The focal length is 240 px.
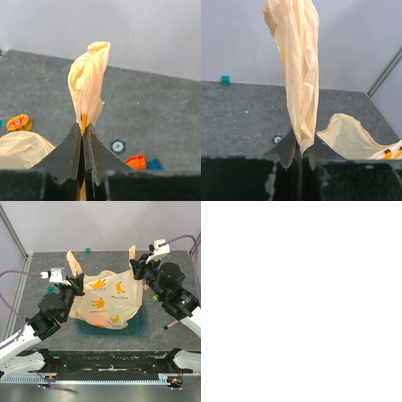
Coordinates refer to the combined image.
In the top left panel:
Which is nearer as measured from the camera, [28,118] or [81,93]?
[81,93]

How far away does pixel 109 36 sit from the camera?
696mm

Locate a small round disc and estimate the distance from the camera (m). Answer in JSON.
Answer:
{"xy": [118, 146], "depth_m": 0.591}

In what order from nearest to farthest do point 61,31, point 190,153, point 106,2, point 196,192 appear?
1. point 196,192
2. point 190,153
3. point 106,2
4. point 61,31

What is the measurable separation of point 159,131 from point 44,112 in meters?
0.327

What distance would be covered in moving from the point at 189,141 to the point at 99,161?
1.784ft

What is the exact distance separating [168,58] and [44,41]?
41.5cm

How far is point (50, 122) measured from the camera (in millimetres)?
666

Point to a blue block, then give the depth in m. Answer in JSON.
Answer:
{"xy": [154, 164], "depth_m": 0.544}

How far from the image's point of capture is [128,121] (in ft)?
2.092

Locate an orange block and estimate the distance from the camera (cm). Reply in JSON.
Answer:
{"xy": [137, 161], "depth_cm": 54.7}

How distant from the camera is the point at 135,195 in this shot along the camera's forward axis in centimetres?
3.2

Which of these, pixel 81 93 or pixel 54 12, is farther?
pixel 54 12

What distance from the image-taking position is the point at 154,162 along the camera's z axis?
21.52 inches

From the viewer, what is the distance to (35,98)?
0.730m

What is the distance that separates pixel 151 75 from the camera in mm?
728

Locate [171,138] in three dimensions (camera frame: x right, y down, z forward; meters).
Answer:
(0.174, 0.092, 0.591)

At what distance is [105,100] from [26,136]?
17.49 inches

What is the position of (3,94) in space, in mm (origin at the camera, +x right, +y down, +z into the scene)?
(-321, -21, 760)

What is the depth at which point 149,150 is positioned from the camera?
0.578 metres
